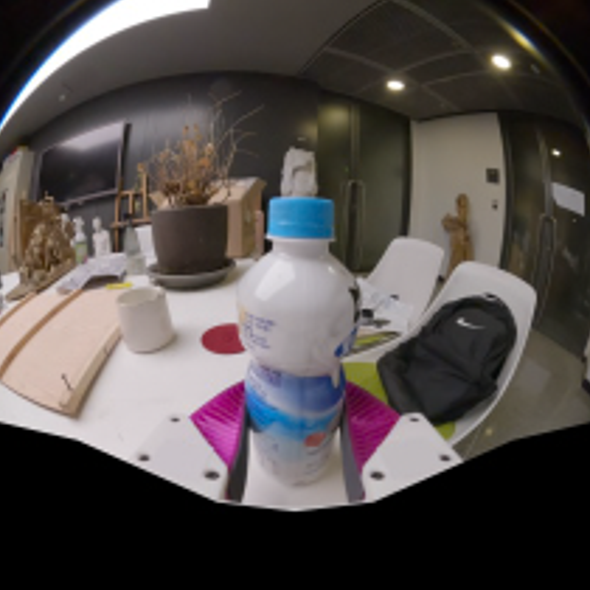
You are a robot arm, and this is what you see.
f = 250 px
How much further away from here is the potted plant @ [189, 206] than the table @ [150, 397], in feet? A rough figure will do. -> 1
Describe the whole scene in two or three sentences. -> A gripper with magenta fingers is around a white and blue plastic bottle with a blue cap, in an indoor room. Behind it are a cup, a potted plant with dry-looking stems and curved wooden pieces on a table. To the right, a black backpack rests on a white chair, with dark doors and a pale wall beyond.
What distance is there between the potted plant @ [189, 206] and the surface at [259, 389], in feet? A rough figure will do. -> 2
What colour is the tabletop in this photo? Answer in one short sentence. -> The tabletop is white.
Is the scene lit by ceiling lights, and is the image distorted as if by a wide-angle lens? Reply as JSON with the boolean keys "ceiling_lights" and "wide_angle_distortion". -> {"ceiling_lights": true, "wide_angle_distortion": true}
What's the straight distance from the table @ [150, 397] over to the surface at [467, 220], in feet? A rough figure will do. -> 12
Where along the depth axis is the white cup @ [147, 318], counting from the camera, in feet? A rough figure will do. -> 1
